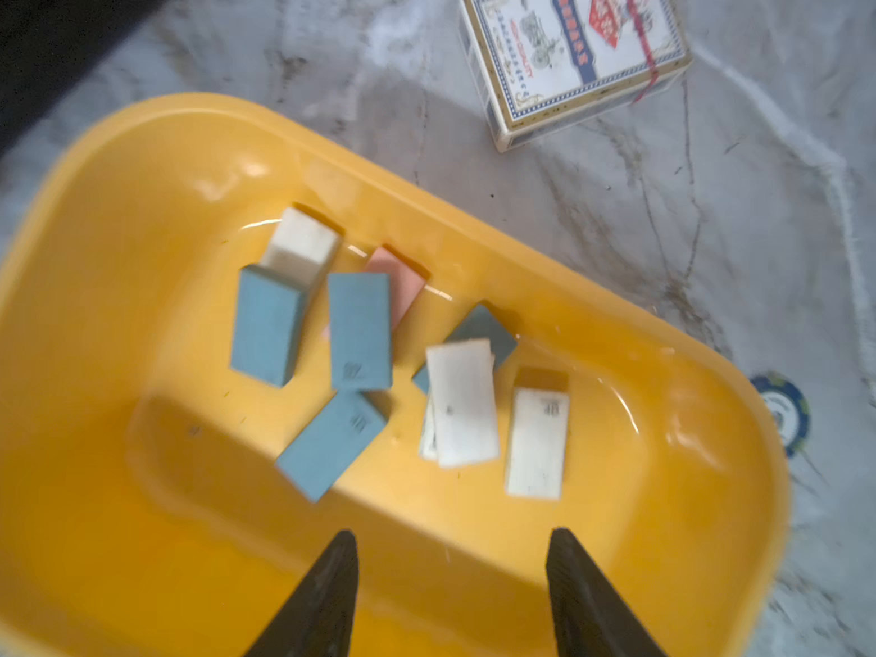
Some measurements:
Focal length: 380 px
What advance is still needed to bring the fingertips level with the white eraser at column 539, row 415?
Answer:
72mm.
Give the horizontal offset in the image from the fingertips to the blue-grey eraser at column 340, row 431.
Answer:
Left 50mm.
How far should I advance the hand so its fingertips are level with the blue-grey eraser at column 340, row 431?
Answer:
64mm.
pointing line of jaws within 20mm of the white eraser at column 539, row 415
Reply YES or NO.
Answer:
NO.
